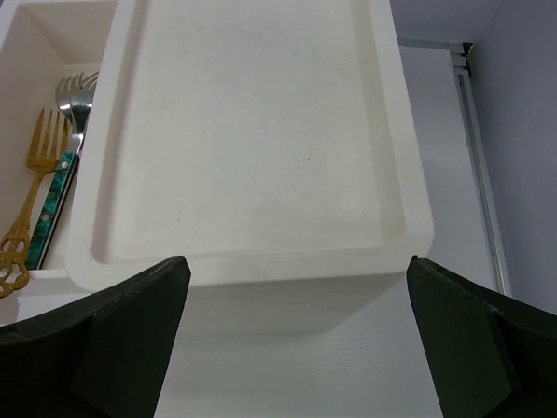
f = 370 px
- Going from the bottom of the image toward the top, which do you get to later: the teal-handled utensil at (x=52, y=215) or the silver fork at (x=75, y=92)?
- the silver fork
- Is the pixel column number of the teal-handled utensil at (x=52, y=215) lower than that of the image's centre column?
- yes
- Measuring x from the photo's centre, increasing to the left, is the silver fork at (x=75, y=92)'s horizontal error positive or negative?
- positive
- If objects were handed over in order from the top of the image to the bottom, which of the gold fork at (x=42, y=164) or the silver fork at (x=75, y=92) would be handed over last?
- the gold fork
